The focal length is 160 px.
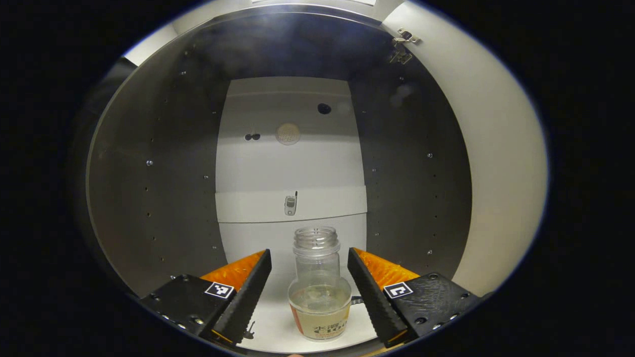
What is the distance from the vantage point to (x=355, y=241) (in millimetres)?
347

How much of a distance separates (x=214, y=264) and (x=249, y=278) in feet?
0.737

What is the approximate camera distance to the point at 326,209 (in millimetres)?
335

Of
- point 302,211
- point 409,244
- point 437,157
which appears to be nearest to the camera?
point 437,157

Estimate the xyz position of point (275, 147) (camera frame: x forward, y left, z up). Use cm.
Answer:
(32.8, 8.8, 7.4)

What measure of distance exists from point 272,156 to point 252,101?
0.171m

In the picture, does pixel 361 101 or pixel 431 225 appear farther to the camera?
pixel 361 101

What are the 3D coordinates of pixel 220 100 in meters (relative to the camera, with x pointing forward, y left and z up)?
(0.291, 0.228, 0.211)

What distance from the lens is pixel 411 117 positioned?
7.46 inches

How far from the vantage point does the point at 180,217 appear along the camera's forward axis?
158 mm

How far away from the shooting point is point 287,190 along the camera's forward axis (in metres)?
0.324

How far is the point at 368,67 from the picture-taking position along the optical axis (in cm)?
25.7

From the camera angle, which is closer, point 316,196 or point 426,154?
point 426,154

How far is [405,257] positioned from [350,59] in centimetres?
48.0

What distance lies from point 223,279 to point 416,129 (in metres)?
0.280

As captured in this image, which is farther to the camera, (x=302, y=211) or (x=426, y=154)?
(x=302, y=211)

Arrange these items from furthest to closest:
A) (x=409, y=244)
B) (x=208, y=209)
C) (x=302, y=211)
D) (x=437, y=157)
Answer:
(x=302, y=211) > (x=208, y=209) > (x=409, y=244) > (x=437, y=157)

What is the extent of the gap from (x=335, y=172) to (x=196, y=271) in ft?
1.129

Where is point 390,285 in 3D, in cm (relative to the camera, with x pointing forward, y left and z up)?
(7.1, -4.6, -7.5)

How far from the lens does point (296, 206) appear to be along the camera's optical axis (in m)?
0.324

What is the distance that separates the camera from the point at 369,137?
0.320 metres

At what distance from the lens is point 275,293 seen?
0.950 ft

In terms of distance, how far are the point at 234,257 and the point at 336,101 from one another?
1.623ft
